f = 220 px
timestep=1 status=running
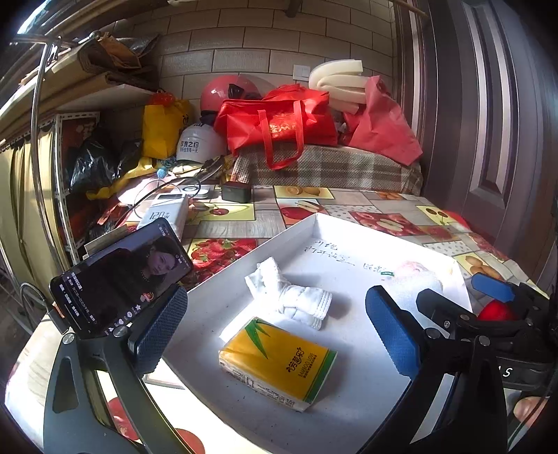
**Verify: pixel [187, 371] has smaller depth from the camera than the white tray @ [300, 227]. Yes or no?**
yes

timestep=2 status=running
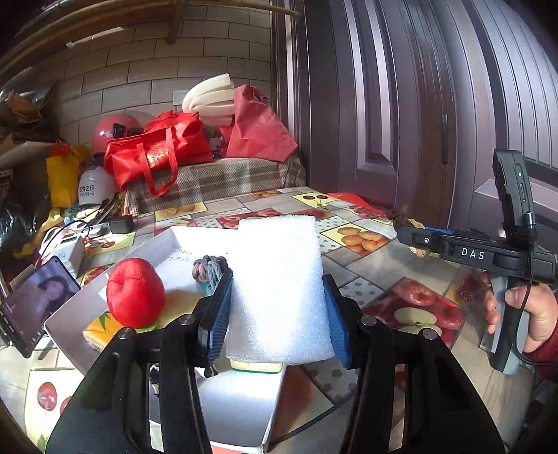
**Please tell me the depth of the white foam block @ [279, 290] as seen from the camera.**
10.7 centimetres

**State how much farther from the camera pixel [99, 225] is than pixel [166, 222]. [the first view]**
41.8 centimetres

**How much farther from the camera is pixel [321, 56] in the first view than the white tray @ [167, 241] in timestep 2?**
43.1 centimetres

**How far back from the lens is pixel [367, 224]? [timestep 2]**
47.2 centimetres

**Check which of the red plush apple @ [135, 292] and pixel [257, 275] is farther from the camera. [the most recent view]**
the red plush apple @ [135, 292]

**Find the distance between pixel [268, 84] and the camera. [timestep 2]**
105.0 centimetres

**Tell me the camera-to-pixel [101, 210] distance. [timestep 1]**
76.2 centimetres

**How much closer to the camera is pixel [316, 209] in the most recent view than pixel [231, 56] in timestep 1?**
17.4 centimetres

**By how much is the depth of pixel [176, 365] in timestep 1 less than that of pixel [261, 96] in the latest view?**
82.7 centimetres

